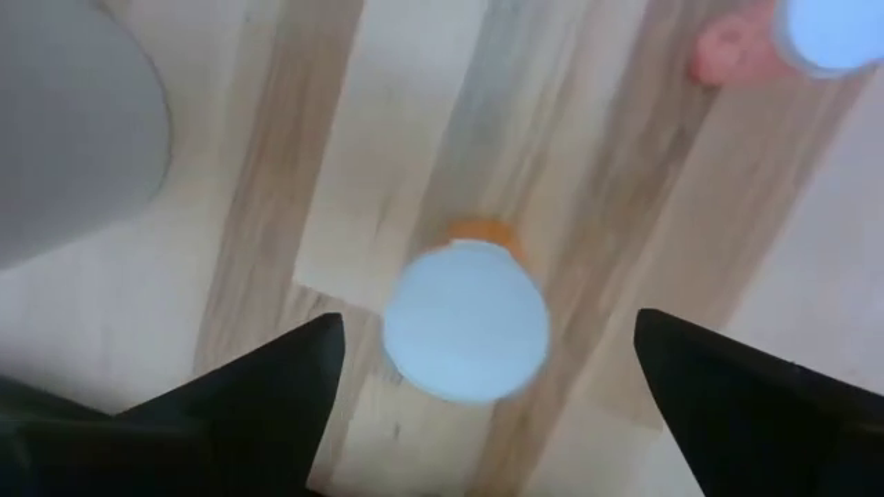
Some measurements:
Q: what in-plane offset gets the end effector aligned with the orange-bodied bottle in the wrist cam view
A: 0.2 in to the left and 0.0 in up.
